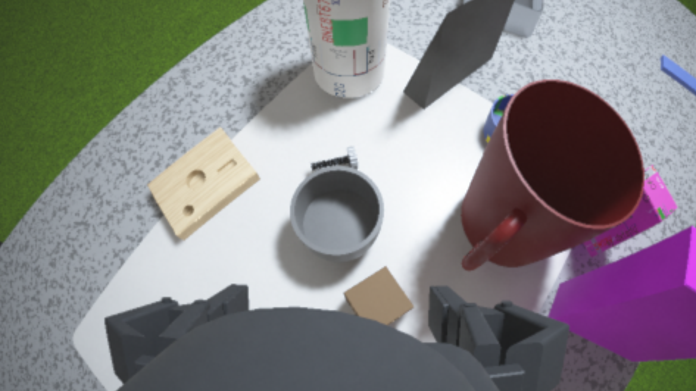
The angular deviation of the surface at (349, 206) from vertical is 90°.
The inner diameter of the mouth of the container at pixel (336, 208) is 5.7 centimetres.
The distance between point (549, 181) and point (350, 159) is 16.2 centimetres.
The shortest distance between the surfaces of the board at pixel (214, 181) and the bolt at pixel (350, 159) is 4.3 centimetres.
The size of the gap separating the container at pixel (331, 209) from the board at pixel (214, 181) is 4.6 centimetres.
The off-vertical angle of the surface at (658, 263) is 0°.
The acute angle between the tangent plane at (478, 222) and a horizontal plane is 86°.
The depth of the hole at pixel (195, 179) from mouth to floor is 0.8 centimetres.
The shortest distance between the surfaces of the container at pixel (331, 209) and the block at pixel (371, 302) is 1.7 centimetres.
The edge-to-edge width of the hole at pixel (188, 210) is 1.0 centimetres.
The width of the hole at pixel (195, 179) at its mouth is 1.8 centimetres.
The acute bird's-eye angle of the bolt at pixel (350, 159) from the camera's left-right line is 12°.
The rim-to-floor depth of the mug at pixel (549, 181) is 11.4 centimetres.
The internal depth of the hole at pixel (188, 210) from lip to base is 0.9 centimetres.
